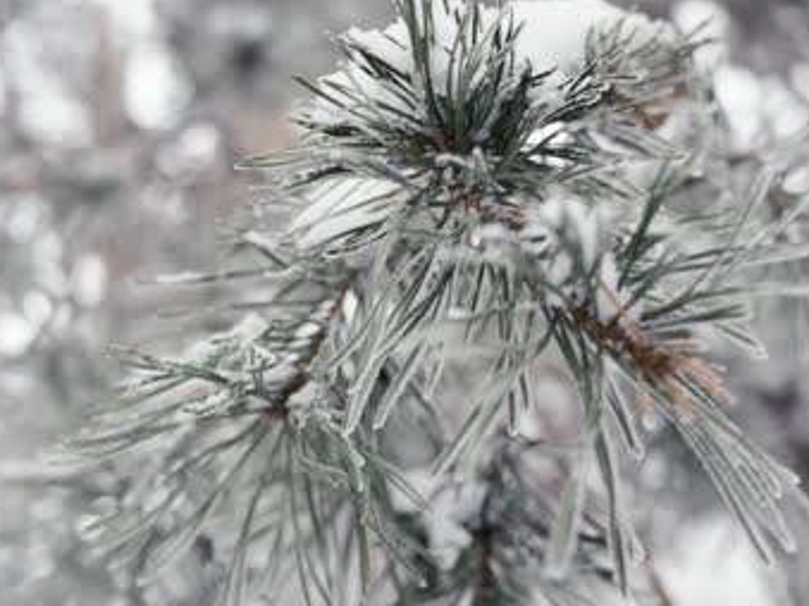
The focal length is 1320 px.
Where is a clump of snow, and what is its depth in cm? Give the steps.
Position in the image: (533, 46)
Endpoints: (323, 79), (671, 27)
Size in pixels = √((671 − 323)² + (79 − 27)²) = 352 px
Real size ≈ 9.5 cm
Distance = focal length × real size / size in pixels = 1320 × 9.5 / 352 = 35.6 cm
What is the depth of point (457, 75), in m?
0.310
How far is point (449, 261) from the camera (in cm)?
29.7
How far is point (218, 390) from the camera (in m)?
0.323
